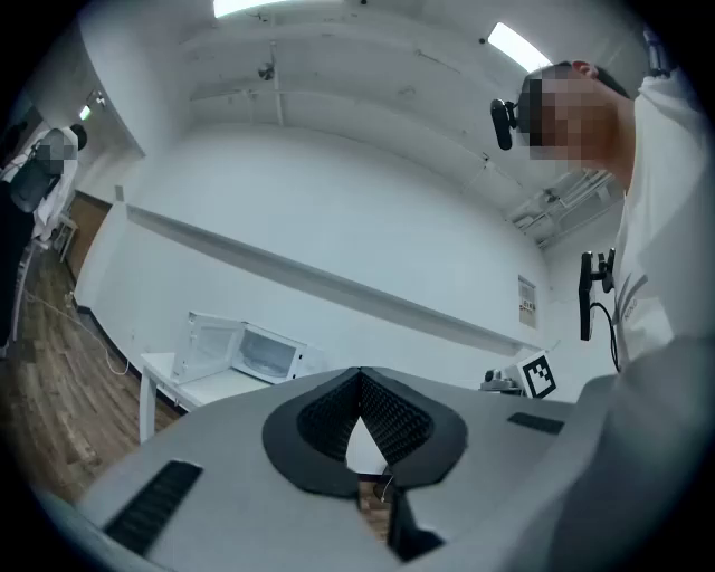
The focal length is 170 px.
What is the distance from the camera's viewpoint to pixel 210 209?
109.5 centimetres

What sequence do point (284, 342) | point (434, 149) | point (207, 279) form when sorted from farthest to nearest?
point (434, 149) > point (207, 279) > point (284, 342)

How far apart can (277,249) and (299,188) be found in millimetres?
614

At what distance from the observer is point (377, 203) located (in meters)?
1.376

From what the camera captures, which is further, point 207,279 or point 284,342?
point 207,279

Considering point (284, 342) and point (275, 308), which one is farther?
point (275, 308)

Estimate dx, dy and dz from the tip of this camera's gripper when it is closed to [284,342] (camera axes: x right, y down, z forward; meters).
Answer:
(-0.384, 0.233, 0.675)

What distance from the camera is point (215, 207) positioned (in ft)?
3.636

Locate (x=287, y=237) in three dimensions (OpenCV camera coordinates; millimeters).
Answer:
(-521, -353, 1150)

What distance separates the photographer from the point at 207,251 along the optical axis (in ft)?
3.772

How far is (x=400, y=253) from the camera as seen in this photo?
128.3cm

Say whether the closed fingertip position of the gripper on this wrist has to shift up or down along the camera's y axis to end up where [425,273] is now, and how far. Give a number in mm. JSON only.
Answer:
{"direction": "up", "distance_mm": 153}

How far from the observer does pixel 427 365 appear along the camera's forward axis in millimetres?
1232

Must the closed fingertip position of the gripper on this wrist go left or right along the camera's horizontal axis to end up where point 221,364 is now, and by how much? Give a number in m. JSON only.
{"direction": "left", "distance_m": 0.635}

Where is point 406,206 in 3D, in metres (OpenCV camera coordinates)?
(0.431, -0.733, 1.436)

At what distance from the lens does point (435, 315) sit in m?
1.329

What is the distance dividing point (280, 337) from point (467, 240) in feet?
5.840

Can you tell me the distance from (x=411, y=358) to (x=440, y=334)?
33.4 centimetres

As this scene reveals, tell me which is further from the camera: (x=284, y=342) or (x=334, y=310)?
(x=334, y=310)

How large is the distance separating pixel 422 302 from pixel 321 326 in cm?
76.8

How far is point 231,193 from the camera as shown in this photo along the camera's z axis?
1167mm

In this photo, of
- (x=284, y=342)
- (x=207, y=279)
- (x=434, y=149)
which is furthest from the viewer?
(x=434, y=149)

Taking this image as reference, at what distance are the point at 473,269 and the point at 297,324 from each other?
158.5cm

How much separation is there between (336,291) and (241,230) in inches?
34.38

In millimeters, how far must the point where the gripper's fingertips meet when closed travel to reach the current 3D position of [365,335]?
1151

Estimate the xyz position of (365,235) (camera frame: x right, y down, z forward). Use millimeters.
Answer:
(52, -391, 1268)

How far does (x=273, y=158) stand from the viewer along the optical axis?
1345 millimetres
